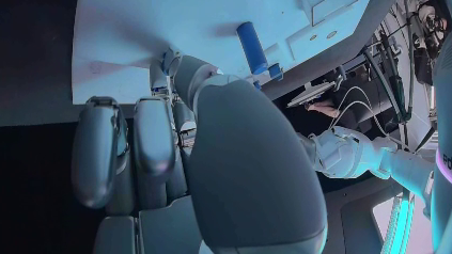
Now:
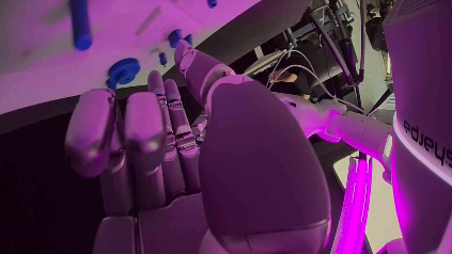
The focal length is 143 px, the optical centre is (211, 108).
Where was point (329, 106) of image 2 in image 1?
[383, 144]
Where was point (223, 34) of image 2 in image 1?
[299, 68]
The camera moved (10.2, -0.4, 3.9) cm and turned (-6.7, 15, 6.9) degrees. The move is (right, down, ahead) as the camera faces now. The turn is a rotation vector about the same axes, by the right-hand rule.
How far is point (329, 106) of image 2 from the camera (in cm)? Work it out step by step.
Same point in image 1: (383, 144)
Lens distortion: too large to triangulate
Depth by eye ~ 37.1 cm
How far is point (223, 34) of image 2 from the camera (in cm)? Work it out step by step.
Same point in image 1: (299, 68)
Lens distortion: too large to triangulate
Depth by eye ~ 35.2 cm
